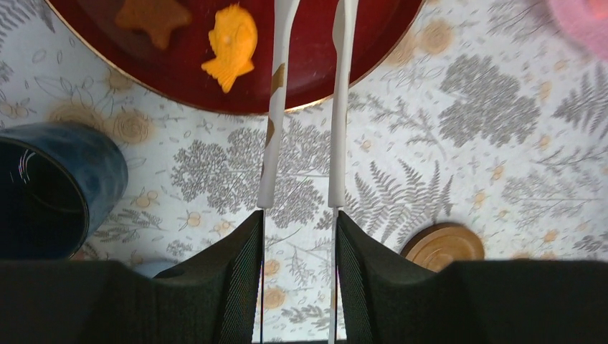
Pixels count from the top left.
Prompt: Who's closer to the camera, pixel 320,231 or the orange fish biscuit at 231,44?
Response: the orange fish biscuit at 231,44

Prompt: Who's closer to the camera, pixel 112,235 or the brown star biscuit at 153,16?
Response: the brown star biscuit at 153,16

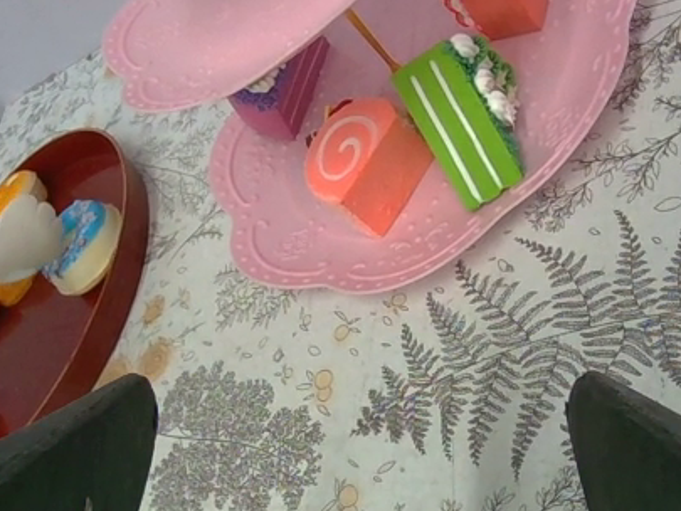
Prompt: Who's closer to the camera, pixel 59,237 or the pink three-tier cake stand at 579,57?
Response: the pink three-tier cake stand at 579,57

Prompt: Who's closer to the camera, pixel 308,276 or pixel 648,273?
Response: pixel 648,273

